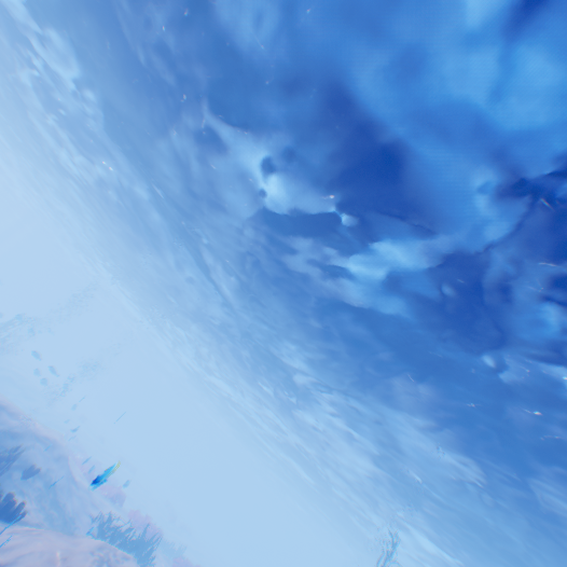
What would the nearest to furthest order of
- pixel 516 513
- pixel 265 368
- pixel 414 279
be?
1. pixel 414 279
2. pixel 516 513
3. pixel 265 368

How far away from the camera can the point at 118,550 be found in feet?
29.3

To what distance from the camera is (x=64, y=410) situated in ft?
129

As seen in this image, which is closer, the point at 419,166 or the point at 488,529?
the point at 419,166

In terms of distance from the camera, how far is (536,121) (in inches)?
222

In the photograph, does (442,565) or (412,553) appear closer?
(442,565)

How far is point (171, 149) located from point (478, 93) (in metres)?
11.9

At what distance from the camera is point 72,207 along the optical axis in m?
33.9

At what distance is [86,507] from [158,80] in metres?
18.3

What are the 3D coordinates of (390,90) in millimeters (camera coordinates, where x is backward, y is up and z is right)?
(-6902, 4021, 2228)

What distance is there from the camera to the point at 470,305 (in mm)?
9085

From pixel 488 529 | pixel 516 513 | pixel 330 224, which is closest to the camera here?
pixel 330 224

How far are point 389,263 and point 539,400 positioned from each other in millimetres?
5575

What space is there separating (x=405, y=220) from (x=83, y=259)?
52.5 meters

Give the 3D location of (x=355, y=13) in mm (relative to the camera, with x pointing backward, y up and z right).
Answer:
(-6427, 5264, 1398)

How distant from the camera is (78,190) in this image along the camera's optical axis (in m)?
28.6

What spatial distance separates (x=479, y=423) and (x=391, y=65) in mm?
11702

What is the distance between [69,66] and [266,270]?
13165mm

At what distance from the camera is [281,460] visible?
146ft

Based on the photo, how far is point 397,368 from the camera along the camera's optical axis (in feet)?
43.9

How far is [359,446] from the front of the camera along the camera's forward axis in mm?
21908

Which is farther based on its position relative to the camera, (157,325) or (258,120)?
(157,325)

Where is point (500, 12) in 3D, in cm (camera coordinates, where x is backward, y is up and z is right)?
(-506, 421, 337)
